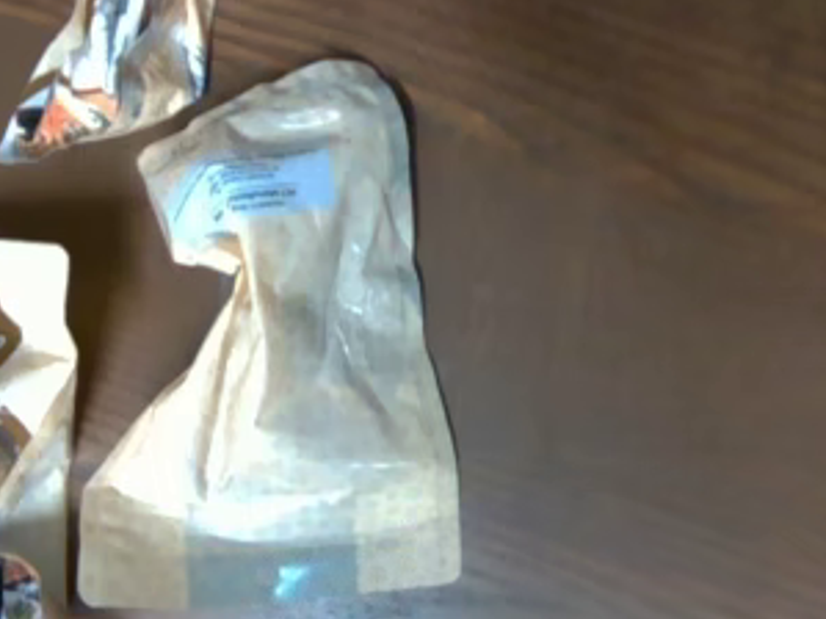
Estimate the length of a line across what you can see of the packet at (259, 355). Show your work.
True size ≈ 21.0 cm
Endpoints: (247, 93), (272, 601)
Size in the image = √((272 − 247)² + (601 − 93)²) = 509 px
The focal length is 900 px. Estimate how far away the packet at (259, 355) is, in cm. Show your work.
Depth = focal length × true size ÷ size in the image = 900 × 21.0 ÷ 509 = 37.1 cm
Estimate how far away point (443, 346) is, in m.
0.39
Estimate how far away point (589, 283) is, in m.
0.39
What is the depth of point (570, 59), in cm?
40.0
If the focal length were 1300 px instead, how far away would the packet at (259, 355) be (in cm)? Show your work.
Depth = focal length × true size ÷ size in the image = 1300 × 21.0 ÷ 509 = 53.6 cm
